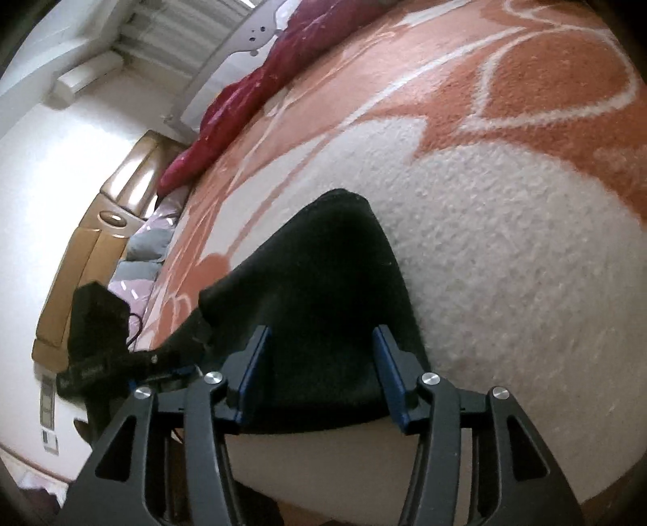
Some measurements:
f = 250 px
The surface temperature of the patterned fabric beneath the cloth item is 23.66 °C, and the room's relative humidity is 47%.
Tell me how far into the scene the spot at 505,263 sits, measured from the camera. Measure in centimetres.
Close to 10.6 cm.
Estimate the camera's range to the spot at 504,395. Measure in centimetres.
Approximately 6.1 cm.
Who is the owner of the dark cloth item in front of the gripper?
The photo cannot tell.
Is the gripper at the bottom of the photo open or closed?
It is open.
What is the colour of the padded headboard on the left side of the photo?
The padded headboard is brown.
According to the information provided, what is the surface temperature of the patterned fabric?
23.66 °C
